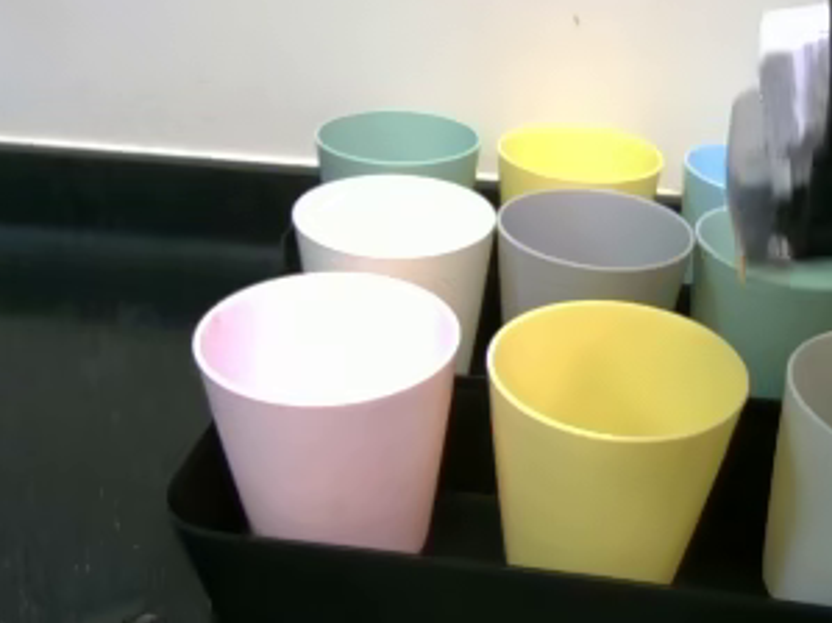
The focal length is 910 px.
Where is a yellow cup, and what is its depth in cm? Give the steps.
Pixel: (619, 376)
Edge pixels: (592, 574), (626, 304)
Apparent size = sqrt((626 - 592)^2 + (574 - 304)^2) = 272 px
Real size ≈ 8.7 cm
Distance = focal length * real size / apparent size = 910 * 8.7 / 272 = 29.1 cm
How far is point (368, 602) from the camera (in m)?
0.264
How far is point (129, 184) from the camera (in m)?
0.479
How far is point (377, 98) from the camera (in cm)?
46.2
